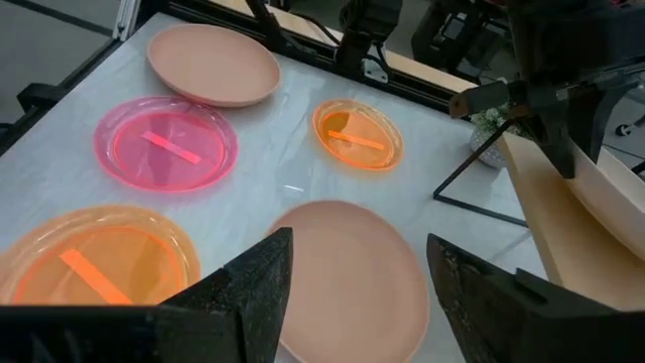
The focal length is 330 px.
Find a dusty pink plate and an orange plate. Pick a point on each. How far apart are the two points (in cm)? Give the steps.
Dusty pink plate: at (212, 64), depth ≈ 51.5 cm
Orange plate: at (357, 134), depth ≈ 51.9 cm
Difference in the image plane ≈ 25.7 cm
Depth difference = 51.9 − 51.5 = 0.4 cm
Total distance = √(difference in the image plane² + depth difference²) = √(25.7² + 0.4²) = 25.7 cm
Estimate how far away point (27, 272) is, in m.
0.267
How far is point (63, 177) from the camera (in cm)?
32.7
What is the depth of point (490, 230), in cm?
48.4
